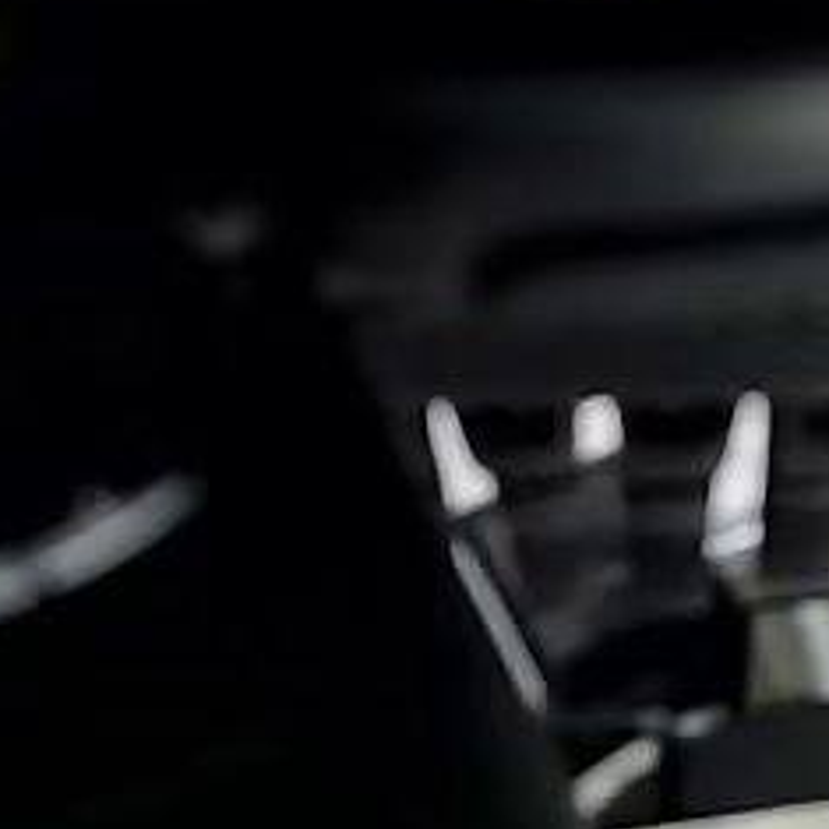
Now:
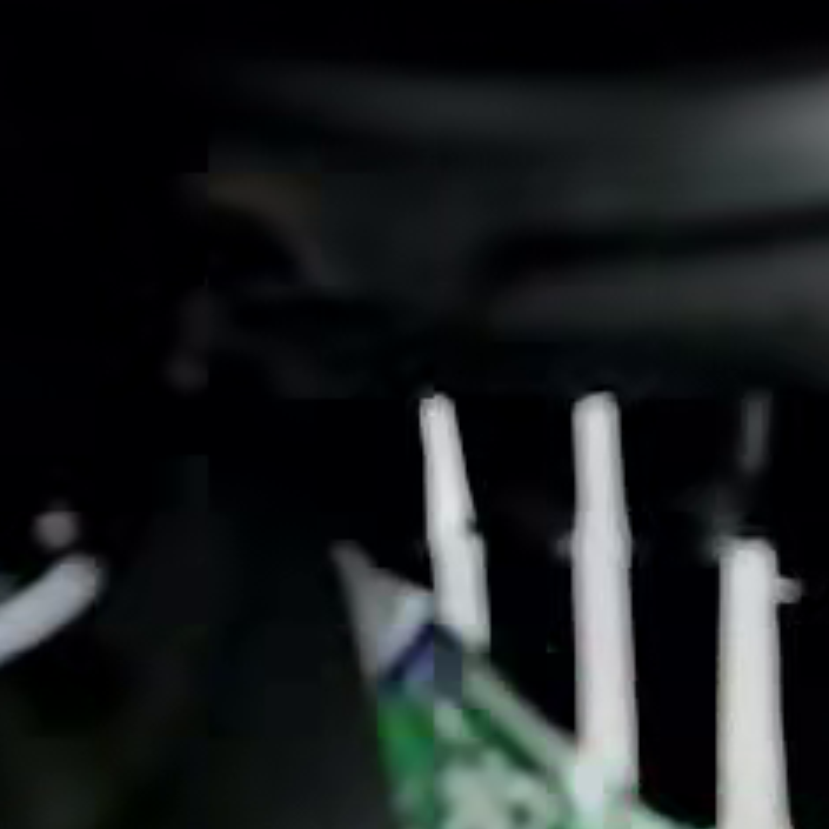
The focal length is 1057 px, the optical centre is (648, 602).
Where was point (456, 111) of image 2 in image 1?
on the gripper
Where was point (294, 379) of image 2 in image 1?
on the gripper
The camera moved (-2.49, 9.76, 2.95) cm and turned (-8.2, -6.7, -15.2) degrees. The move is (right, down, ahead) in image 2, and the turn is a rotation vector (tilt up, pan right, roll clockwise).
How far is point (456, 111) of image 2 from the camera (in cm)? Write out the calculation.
Same point in image 1: it moves with the camera, so can't triangulate
Depth by eye ≈ 5.3 cm
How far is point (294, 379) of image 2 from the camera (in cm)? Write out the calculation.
Same point in image 1: it moves with the camera, so can't triangulate
Depth by eye ≈ 7.1 cm
